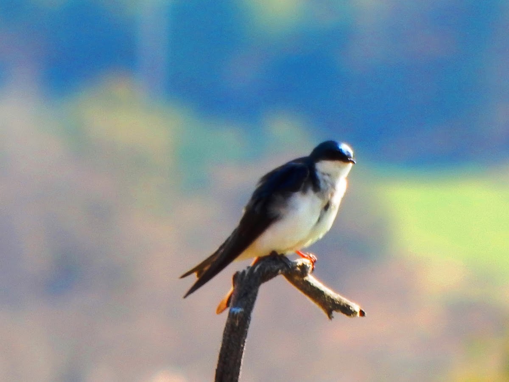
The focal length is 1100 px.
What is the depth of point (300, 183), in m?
0.682
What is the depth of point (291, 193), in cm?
68.1
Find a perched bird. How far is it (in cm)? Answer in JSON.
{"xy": [285, 211], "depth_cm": 68.1}
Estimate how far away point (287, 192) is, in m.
0.681
